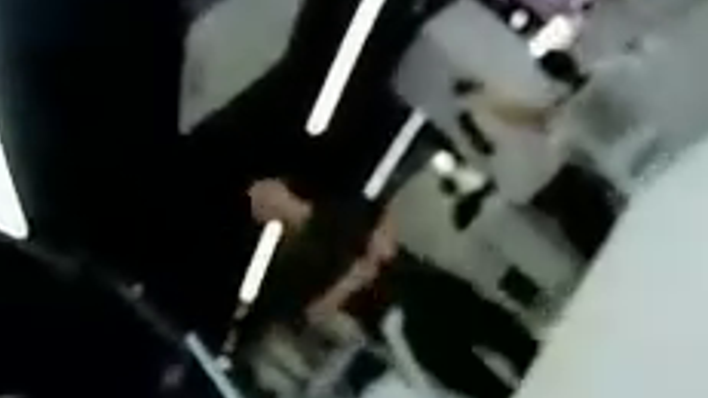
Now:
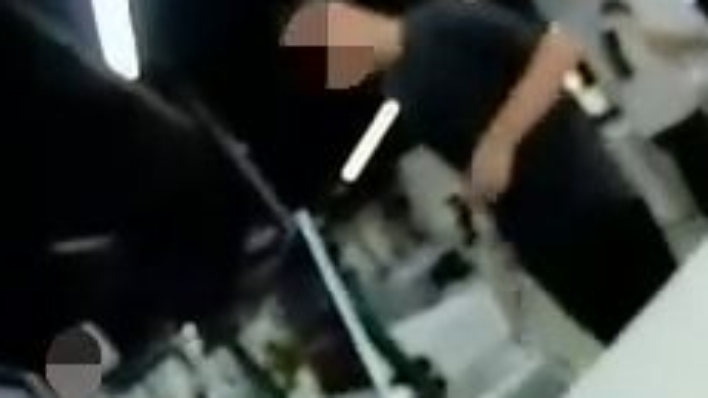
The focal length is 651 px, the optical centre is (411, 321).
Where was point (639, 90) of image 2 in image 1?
[503, 161]
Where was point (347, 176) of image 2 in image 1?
[245, 297]
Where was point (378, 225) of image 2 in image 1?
[288, 342]
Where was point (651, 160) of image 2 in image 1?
[538, 225]
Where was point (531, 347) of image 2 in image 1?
out of view
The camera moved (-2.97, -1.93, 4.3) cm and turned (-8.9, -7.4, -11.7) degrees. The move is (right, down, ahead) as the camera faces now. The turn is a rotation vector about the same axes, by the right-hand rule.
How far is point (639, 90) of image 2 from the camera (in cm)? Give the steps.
Same point in image 1: (503, 161)
Lens distortion: too large to triangulate
Estimated depth ≈ 336.0 cm
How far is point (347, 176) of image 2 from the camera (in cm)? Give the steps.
Same point in image 1: (245, 297)
Lens distortion: small
With the camera's turn undone = (245, 297) rotated by (8.9, 7.4, 11.7) degrees = (348, 172)
Disparity in y = 172 - 176 = -4 px, too small to triangulate
Estimated depth ≈ 527.7 cm
